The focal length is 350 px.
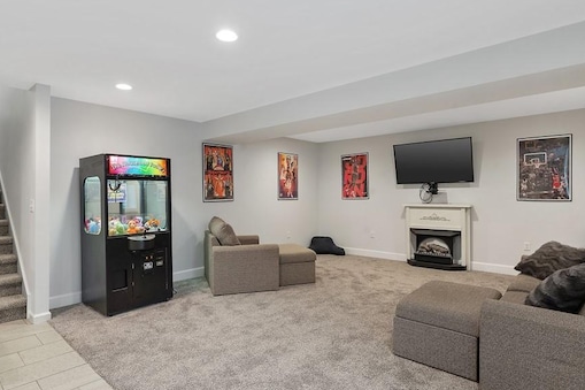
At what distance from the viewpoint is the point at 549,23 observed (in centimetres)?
239

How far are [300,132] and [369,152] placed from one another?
2380mm

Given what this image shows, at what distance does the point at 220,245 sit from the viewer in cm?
448

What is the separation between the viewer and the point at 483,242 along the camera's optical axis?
5651 mm

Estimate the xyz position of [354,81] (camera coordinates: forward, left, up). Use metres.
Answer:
(3.48, -0.61, 1.13)

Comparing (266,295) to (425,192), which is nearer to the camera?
(266,295)

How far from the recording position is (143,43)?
98.2 inches

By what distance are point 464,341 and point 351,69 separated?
2.34 m

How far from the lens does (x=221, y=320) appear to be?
344cm

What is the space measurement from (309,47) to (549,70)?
5.52 feet

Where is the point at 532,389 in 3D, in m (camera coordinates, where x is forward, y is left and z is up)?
(2.03, -1.35, -1.10)

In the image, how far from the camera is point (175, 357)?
2657mm

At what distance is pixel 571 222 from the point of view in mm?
4970

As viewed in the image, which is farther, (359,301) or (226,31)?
(359,301)

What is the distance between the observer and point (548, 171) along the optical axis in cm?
514

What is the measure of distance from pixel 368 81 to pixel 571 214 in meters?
3.73

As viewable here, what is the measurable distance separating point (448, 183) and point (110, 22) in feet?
17.8

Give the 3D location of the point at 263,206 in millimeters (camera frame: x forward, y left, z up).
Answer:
(6326, 539, -212)

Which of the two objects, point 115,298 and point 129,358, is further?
point 115,298

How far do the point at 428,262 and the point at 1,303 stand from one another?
19.1 feet

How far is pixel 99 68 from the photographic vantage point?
9.68 ft

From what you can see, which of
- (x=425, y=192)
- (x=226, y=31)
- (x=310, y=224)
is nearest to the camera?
(x=226, y=31)

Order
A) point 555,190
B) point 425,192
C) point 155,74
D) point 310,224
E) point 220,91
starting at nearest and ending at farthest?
point 155,74 → point 220,91 → point 555,190 → point 425,192 → point 310,224
